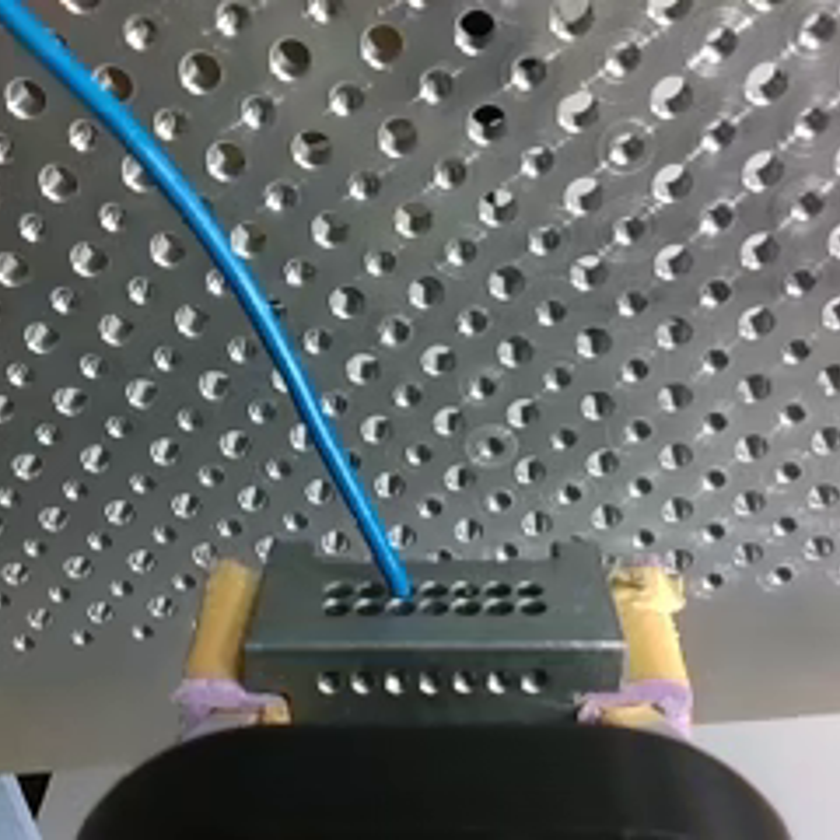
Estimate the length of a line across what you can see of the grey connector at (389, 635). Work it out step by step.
Real span ≈ 3.8 cm
Edges: (246, 635), (617, 635)
Apparent span = 617 − 246 = 371 px
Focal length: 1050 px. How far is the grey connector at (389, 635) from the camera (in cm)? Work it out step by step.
Distance = focal length × real span ÷ apparent span = 1050 × 3.8 ÷ 371 = 10.8 cm
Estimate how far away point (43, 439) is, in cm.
29.3
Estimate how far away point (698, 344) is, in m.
0.266
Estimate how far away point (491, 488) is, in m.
0.298
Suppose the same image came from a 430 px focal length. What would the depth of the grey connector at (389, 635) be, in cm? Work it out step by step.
Distance = focal length × real span ÷ apparent span = 430 × 3.8 ÷ 371 = 4.4 cm
